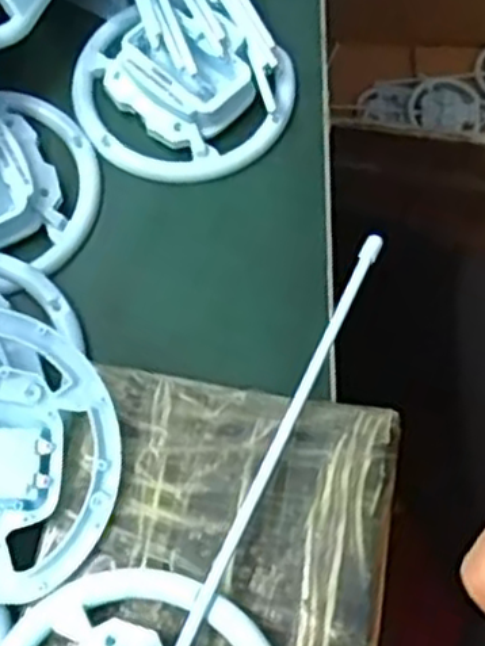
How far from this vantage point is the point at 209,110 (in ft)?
1.295

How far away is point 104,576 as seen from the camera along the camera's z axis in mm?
313

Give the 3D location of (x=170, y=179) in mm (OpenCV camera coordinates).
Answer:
(-33, -66, 400)

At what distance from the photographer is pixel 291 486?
0.336 meters

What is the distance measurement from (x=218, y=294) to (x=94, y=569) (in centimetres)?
12.5

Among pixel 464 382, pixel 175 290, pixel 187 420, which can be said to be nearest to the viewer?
pixel 187 420

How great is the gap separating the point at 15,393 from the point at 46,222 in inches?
3.50

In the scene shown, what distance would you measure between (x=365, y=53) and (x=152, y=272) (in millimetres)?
1100

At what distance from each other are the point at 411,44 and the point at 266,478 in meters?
1.168

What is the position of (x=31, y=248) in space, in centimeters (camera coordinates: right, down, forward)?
(-9.3, -3.3, 38.4)

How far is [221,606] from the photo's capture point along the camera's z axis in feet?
1.023

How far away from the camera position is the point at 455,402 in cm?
53.0

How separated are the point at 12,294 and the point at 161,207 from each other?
0.077m

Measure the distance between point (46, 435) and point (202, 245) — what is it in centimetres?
11.1

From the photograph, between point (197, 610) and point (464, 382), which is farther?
point (464, 382)

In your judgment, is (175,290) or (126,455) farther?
(175,290)

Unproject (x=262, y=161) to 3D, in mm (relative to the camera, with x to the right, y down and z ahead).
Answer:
(9, -74, 403)

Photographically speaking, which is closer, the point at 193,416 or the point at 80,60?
the point at 193,416

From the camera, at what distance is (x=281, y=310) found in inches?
15.31

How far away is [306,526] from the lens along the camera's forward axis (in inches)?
13.02

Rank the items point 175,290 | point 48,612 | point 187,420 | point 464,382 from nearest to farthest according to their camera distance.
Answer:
point 48,612, point 187,420, point 175,290, point 464,382

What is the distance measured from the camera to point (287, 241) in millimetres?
395

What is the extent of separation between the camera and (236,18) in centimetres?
41.0
